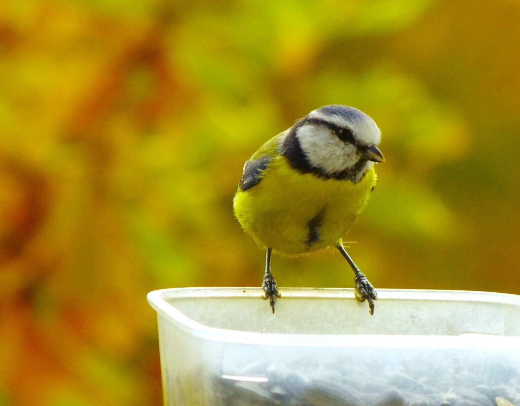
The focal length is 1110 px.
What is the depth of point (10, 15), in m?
0.40
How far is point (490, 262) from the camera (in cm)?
42.9
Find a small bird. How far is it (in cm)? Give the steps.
Pixel: (311, 189)
Edges: (264, 298), (347, 106)
Size in pixels = √((347 − 264)² + (298 − 106)²) = 209 px
Physical size ≈ 6.7 cm
Distance from the camera = focal length × physical size ÷ size in pixels = 1110 × 6.7 ÷ 209 = 35.6 cm
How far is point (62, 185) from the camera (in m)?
0.40
